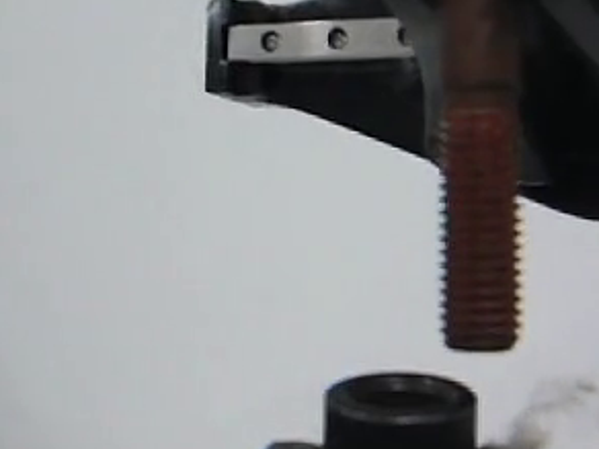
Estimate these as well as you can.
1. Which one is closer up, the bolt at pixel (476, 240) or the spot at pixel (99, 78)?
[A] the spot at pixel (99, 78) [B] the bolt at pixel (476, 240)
[B]
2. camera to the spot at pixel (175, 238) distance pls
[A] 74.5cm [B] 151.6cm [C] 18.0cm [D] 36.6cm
[A]
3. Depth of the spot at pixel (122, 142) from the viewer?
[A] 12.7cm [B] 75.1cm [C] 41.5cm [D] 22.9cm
[B]
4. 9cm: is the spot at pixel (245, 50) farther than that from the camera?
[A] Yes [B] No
[A]
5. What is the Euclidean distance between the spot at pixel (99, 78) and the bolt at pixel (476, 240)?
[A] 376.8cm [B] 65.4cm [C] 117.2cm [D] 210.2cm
[B]
